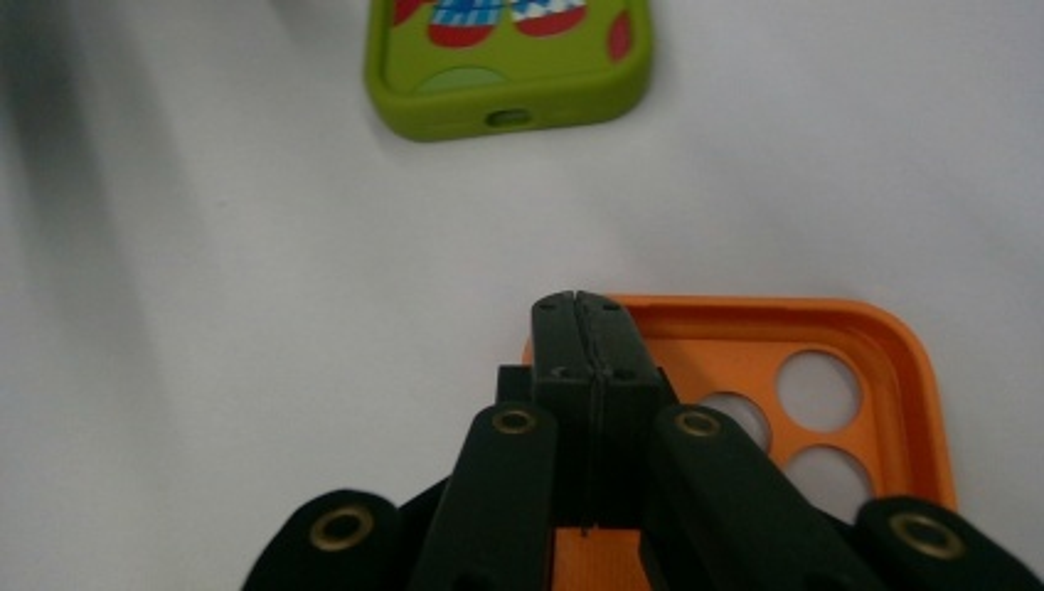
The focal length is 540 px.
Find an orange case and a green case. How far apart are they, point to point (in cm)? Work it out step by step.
Orange case: at (722, 341), depth: about 9.8 cm
Green case: at (483, 67), depth: about 13.6 cm
Gap in the image plane: about 8.1 cm
Depth gap = 13.6 - 9.8 = 3.8 cm
Total distance = sqrt(gap in the image plane^2 + depth gap^2) = sqrt(8.1^2 + 3.8^2) = 8.9 cm
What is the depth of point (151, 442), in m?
0.13
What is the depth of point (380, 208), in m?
0.14
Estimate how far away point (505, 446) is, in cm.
6.2
